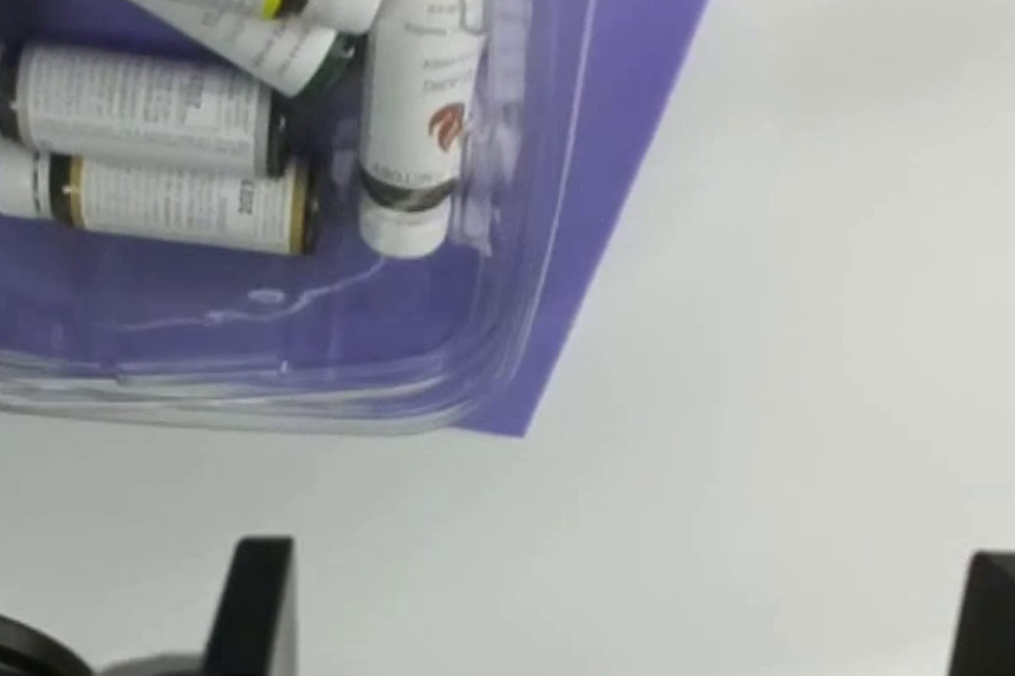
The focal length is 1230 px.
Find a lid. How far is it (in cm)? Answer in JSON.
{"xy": [401, 232], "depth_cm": 29.3}
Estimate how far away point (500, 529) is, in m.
0.437
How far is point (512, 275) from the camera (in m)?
0.334
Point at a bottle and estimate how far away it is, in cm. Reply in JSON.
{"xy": [192, 207], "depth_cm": 29.1}
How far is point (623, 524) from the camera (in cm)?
43.1
